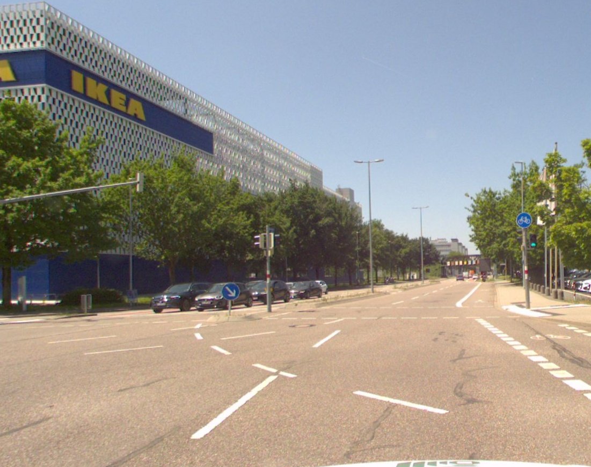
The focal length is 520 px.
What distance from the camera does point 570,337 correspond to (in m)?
10.2

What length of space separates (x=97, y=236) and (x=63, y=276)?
15.5 m

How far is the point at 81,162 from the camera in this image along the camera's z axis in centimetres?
4520

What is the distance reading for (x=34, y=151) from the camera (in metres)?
45.6

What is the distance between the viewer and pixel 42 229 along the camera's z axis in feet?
133

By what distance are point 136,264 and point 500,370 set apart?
66700mm

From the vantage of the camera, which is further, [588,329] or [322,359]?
[588,329]

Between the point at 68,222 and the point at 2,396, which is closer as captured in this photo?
the point at 2,396

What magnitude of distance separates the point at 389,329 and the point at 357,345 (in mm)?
3041

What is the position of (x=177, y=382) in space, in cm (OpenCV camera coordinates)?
(-157, 212, 802)

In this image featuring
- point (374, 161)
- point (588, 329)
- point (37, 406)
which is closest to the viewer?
point (37, 406)

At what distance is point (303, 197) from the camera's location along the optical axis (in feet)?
257

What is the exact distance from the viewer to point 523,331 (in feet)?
38.6

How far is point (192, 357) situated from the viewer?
1055cm

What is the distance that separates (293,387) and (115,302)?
4350 cm

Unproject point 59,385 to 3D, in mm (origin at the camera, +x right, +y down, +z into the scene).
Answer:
(-3234, 2180, 8520)

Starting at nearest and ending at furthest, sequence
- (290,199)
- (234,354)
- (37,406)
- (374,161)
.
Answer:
1. (37,406)
2. (234,354)
3. (374,161)
4. (290,199)

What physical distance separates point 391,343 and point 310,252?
220 ft

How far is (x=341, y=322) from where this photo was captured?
16373 mm

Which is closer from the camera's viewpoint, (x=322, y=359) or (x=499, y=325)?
(x=322, y=359)

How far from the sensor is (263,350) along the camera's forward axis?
1085 centimetres

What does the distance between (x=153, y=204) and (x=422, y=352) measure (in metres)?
42.0

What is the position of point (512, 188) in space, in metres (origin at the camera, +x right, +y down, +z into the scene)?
(22.36, -4.75, 50.47)
